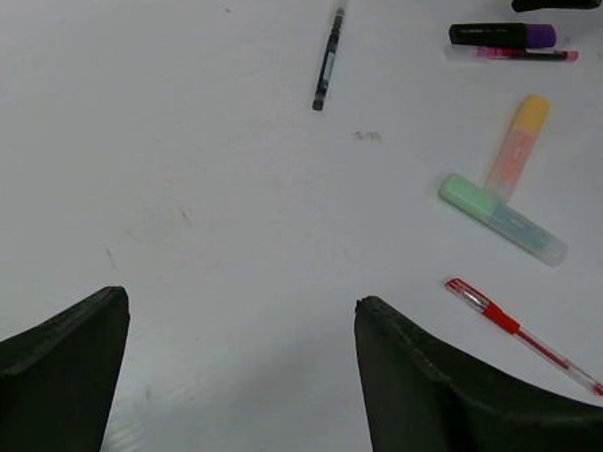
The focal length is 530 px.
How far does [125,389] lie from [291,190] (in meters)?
0.199

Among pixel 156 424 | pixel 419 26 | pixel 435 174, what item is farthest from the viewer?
pixel 419 26

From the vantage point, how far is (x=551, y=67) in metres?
0.549

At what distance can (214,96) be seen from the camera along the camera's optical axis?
451 millimetres

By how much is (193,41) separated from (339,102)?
14.1cm

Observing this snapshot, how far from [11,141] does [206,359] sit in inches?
8.96

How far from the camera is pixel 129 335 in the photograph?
365 millimetres

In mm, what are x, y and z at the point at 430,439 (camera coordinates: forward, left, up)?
(83, -20, -33)

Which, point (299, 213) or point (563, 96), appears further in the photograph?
point (563, 96)

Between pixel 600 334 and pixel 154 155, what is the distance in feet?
1.295

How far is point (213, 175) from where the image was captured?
42.4 centimetres

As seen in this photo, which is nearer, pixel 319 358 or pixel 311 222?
pixel 319 358

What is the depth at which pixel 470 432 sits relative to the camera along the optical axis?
0.223 ft

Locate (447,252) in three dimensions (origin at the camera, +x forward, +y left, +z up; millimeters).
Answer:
(446, -120, -22)

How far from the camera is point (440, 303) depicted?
1.403 ft

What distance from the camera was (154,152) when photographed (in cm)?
42.0

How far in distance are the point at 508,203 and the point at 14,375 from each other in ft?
1.502

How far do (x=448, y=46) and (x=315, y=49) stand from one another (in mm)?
135

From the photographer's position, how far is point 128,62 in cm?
44.5

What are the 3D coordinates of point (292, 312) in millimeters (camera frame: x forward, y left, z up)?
(398, 7, -66)

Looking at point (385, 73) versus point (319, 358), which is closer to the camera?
point (319, 358)

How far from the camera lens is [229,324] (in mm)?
384

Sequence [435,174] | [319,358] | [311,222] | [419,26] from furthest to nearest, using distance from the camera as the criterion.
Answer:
[419,26]
[435,174]
[311,222]
[319,358]
